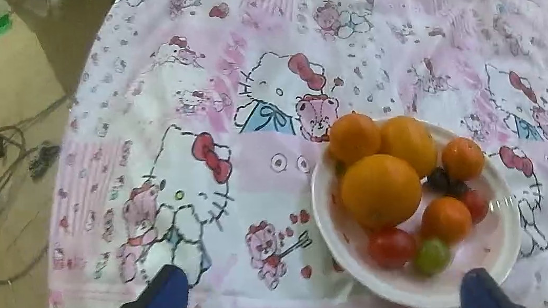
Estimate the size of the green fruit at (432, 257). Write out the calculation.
True size ≈ 2.9 cm
Edge pixels: (424, 274), (442, 241)
Apparent size = √((442 − 424)² + (274 − 241)²) = 38 px
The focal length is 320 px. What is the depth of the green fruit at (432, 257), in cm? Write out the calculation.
Depth = focal length × true size / apparent size = 320 × 2.9 / 38 = 24.4 cm
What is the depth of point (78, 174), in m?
0.26
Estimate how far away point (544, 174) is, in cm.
31.7
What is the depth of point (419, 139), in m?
0.28
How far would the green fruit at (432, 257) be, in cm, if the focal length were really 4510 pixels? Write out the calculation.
Depth = focal length × true size / apparent size = 4510 × 2.9 / 38 = 344.2 cm
